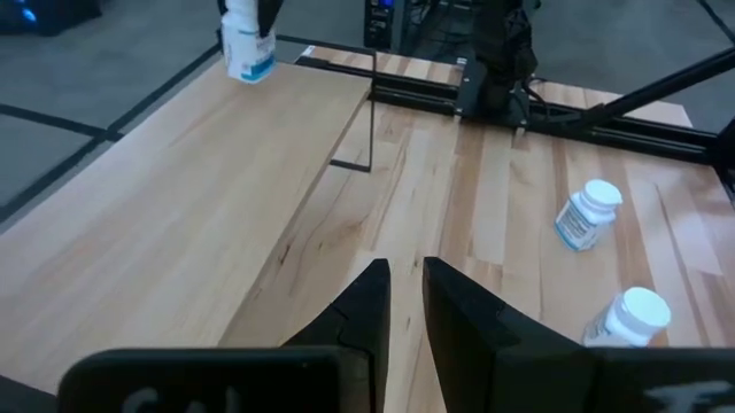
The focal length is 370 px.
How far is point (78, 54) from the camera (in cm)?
265.2
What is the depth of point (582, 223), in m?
0.441
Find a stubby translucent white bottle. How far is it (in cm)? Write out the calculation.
Pixel: (248, 47)
Edge pixels: (223, 41), (275, 41)
Apparent size = 275 - 223 = 52 px
Physical size: about 5.0 cm
Distance = focal length * physical size / apparent size = 370 * 5.0 / 52 = 35.6 cm
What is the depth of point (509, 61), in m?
0.554
